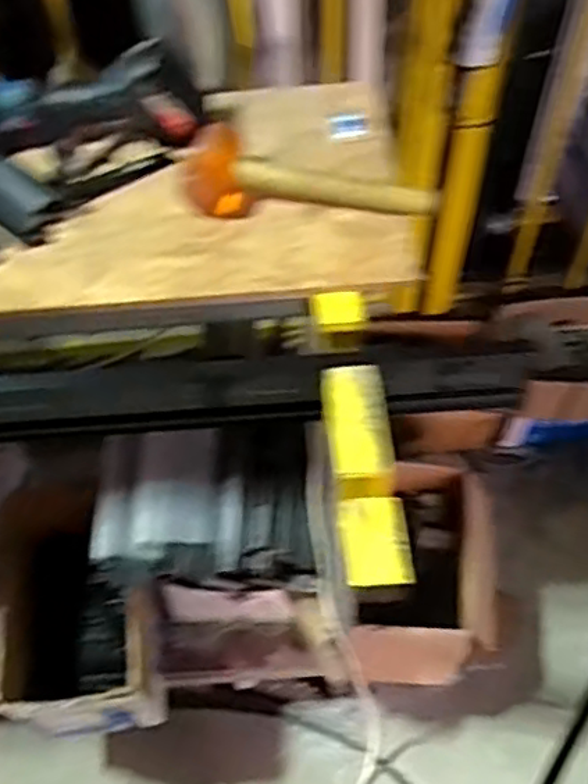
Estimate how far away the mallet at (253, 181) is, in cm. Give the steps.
Edge pixels: (197, 135), (430, 214)
True size ≈ 28.1 cm
Size in the image = √((430 - 197)² + (214 - 135)²) = 246 px
Focal length ≈ 770 px
Depth = focal length × true size / size in the image = 770 × 28.1 / 246 = 88.0 cm
